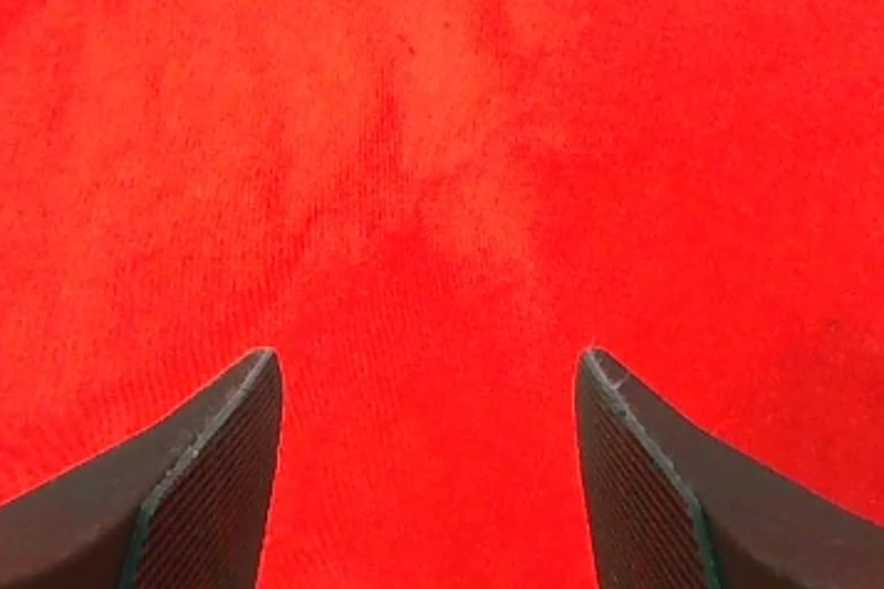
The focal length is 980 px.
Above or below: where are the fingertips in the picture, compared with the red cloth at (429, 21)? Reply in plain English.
In the picture, the fingertips are below the red cloth at (429, 21).
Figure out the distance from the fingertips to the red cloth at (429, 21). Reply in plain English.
Distance from the claw tips to the red cloth at (429, 21) is estimated at 12.5 cm.
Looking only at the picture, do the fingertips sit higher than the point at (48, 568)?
Yes.
